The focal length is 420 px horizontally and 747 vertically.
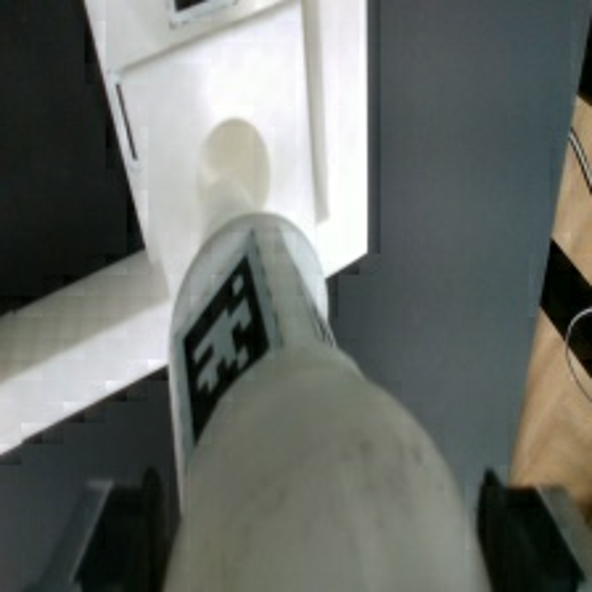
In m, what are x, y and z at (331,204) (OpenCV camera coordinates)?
(0.015, -0.023, 0.200)

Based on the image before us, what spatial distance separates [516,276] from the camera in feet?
1.001

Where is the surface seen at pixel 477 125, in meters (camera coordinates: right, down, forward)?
(0.105, -0.055, 0.249)

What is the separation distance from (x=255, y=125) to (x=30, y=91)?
0.337 feet

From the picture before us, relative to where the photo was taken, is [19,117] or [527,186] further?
[527,186]

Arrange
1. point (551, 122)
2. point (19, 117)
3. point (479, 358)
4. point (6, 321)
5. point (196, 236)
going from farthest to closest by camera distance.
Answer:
point (479, 358) → point (551, 122) → point (6, 321) → point (19, 117) → point (196, 236)

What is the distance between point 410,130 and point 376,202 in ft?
0.096

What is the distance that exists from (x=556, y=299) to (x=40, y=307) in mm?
985

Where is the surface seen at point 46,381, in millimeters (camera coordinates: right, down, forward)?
(-113, 23, 186)

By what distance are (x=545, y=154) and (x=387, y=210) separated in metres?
0.114

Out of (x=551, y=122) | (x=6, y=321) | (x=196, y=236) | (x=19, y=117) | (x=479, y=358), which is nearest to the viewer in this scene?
(x=196, y=236)

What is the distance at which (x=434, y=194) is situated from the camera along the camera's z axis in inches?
10.10

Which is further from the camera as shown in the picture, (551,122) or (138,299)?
(551,122)

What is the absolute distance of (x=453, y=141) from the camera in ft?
0.813

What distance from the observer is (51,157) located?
0.185 meters

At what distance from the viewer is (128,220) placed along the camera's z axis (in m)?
0.205

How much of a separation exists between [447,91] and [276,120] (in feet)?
0.433

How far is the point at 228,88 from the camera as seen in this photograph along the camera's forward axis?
5.35 inches

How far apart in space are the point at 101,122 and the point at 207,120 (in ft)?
0.252

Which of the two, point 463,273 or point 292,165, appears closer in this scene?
point 292,165

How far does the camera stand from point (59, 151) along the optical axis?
7.29 inches

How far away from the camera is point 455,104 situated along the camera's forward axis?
0.786 ft

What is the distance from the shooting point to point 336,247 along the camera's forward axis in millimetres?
209
